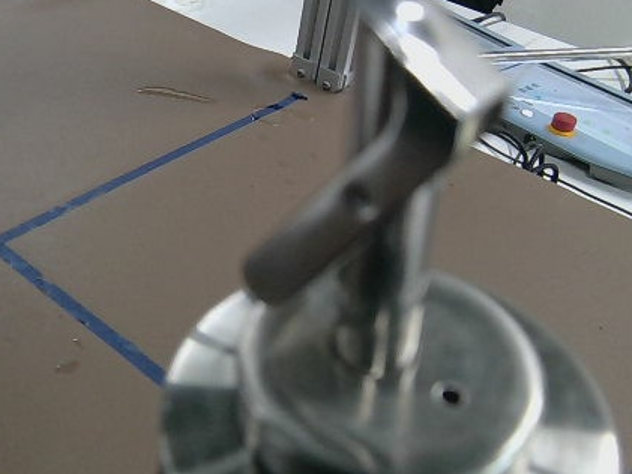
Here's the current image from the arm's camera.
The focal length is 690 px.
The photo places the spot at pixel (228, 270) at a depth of 473 mm.
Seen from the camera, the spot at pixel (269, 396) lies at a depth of 134 mm.
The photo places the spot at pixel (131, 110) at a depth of 623 mm.
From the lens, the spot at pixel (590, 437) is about 144 mm away.
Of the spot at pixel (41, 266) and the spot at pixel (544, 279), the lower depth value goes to the spot at pixel (41, 266).
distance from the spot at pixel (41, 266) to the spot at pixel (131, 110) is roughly 225 mm
